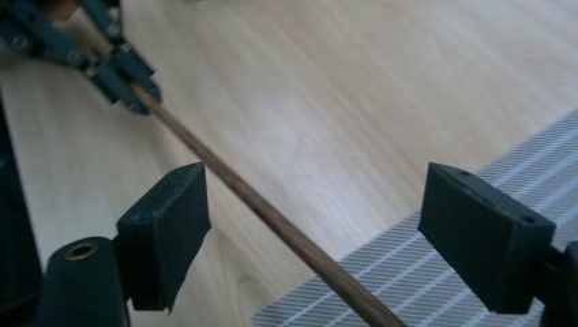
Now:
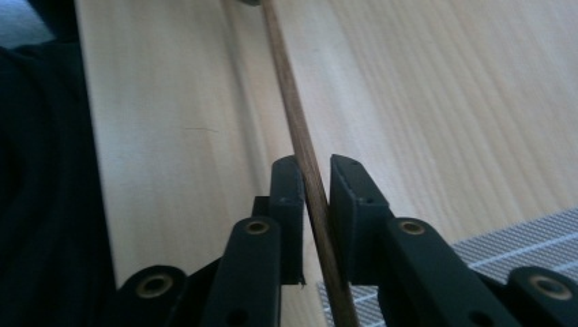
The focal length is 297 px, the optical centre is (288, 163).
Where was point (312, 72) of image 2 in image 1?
[218, 140]
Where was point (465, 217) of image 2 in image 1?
[366, 223]
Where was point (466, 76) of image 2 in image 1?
[342, 113]
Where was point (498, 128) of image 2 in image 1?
[375, 146]
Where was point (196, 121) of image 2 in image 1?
[126, 204]
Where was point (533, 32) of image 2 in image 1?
[383, 68]
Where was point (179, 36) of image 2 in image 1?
[103, 138]
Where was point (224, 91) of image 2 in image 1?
[146, 174]
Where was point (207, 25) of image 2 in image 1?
[126, 124]
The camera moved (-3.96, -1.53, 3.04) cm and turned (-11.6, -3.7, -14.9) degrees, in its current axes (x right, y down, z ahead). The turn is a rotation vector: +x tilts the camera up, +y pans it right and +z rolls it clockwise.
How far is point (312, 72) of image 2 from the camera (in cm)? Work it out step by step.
In image 1: (218, 140)
Lens distortion: small
Without the rotation = (218, 140) rotated by (11.6, 3.7, 14.9) degrees = (252, 63)
Shift in x = 252 - 312 = -60 px
Pixels from centre = 252 - 288 = -36 px
Depth = (focal length * move right - pixels from centre * move ahead) / shift = (297 * (-3.96) - (-36) * 3.04) / (-60) = (-1176.12 - (-109.44)) / (-60) = -1066.68 / (-60) = 17.8 cm
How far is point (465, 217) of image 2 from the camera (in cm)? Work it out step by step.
In image 1: (366, 223)
Lens distortion: small
Without the rotation = (366, 223) rotated by (11.6, 3.7, 14.9) degrees = (374, 183)
Shift in x = 374 - 465 = -91 px
Pixels from centre = 374 - 288 = 86 px
Depth = (focal length * move right - pixels from centre * move ahead) / shift = (297 * (-3.96) - 86 * 3.04) / (-91) = (-1176.12 - 261.44) / (-91) = -1437.56 / (-91) = 15.8 cm
